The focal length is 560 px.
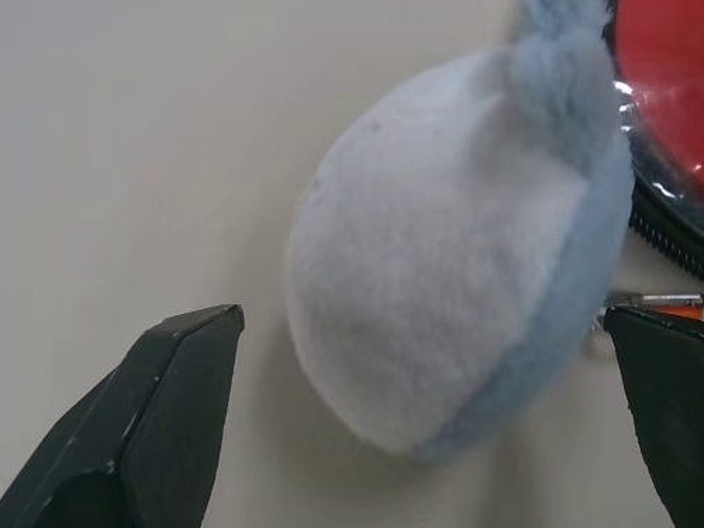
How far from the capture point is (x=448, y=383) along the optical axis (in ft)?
0.266

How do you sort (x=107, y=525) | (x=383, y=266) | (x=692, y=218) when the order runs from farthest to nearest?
(x=692, y=218)
(x=383, y=266)
(x=107, y=525)

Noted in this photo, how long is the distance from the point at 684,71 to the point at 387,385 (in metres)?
0.109

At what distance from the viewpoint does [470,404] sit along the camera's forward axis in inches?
3.23

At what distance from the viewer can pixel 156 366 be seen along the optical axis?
0.071 m

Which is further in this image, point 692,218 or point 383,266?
point 692,218

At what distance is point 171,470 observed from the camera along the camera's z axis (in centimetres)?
7.0

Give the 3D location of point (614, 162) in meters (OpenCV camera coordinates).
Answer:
(0.037, -0.014, 0.076)

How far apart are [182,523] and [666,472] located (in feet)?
0.226

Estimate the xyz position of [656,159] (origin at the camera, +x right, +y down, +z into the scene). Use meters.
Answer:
(0.071, -0.024, 0.125)

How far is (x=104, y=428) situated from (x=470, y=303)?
4.9 centimetres

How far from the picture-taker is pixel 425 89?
98mm

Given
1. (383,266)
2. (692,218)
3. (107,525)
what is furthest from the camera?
(692,218)

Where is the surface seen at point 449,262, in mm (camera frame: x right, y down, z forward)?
(14, 0, 79)

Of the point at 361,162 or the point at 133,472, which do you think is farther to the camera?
the point at 361,162

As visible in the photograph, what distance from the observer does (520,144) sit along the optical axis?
7.9cm

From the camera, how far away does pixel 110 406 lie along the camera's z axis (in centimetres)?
6.6

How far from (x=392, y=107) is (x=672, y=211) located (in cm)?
7.0

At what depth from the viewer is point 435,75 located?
100 mm

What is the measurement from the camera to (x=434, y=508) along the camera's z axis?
109mm

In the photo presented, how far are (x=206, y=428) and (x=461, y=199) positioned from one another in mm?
51

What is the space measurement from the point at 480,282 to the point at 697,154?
0.081 meters
